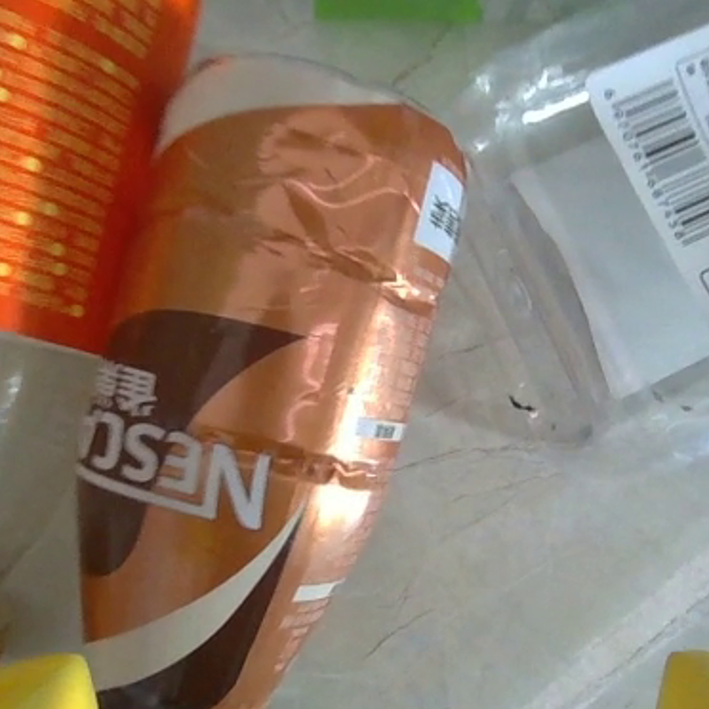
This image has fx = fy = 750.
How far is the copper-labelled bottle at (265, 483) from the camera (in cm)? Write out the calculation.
Real size: about 5.1 cm
Endpoints: (86, 435), (375, 513)
Size in the image = sqrt((375 - 86)^2 + (513 - 435)^2) = 299 px
Depth = focal length * real size / size in the image = 750 * 5.1 / 299 = 12.8 cm
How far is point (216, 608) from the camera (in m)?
0.123
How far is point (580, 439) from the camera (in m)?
0.182
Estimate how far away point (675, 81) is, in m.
0.138
